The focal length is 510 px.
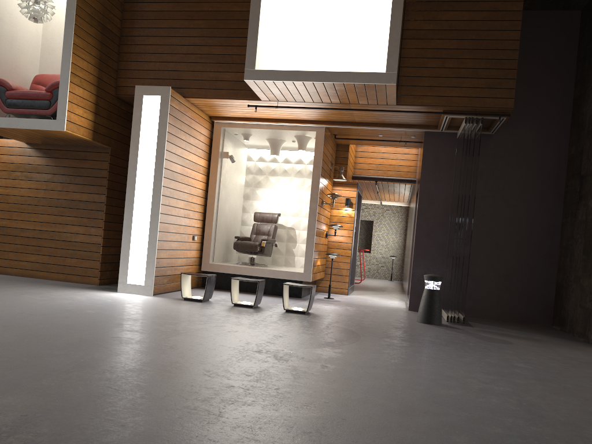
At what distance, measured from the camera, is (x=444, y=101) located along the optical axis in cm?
722

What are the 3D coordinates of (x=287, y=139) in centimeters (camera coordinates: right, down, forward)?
(-16, -206, 970)

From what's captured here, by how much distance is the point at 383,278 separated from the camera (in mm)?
18033

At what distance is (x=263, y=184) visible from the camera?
1075 centimetres

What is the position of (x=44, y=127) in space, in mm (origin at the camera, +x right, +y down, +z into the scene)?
(-3498, -1673, 7131)

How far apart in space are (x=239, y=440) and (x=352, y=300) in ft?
23.4

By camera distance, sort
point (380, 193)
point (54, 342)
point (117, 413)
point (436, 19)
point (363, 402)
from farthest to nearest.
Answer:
point (380, 193)
point (436, 19)
point (54, 342)
point (363, 402)
point (117, 413)

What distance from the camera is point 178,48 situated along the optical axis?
8.00 meters

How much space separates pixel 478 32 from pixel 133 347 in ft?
20.3

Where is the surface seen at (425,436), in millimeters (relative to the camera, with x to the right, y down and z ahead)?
(678, 993, 2688)

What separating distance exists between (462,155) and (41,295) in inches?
238

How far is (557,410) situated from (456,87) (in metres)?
5.09

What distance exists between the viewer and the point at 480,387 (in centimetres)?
385

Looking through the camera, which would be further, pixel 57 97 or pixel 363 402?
pixel 57 97

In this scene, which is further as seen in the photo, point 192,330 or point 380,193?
point 380,193

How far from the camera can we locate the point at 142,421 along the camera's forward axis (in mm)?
2544

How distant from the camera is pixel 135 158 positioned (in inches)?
299

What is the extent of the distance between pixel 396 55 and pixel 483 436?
5024mm

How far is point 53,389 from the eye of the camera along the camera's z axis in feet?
9.56

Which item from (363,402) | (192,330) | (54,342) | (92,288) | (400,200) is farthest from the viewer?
(400,200)

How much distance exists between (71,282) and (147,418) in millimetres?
6381

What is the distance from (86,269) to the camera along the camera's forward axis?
8.27 metres
